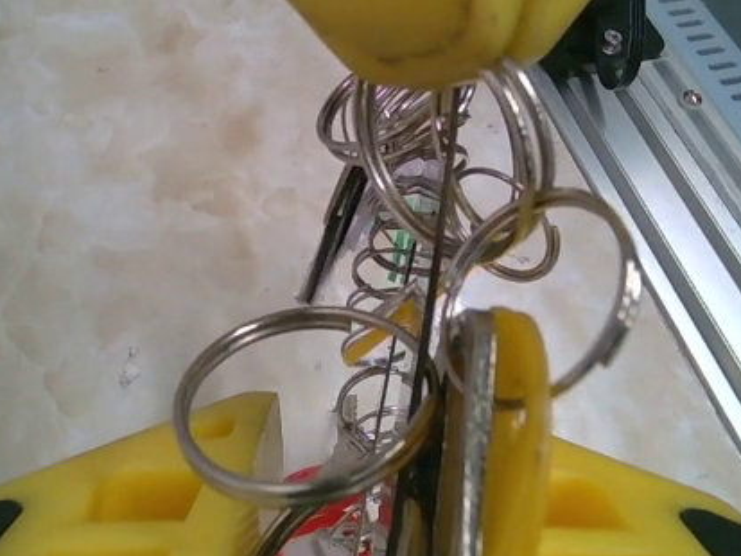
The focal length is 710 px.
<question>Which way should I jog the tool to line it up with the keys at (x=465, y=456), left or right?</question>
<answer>right</answer>
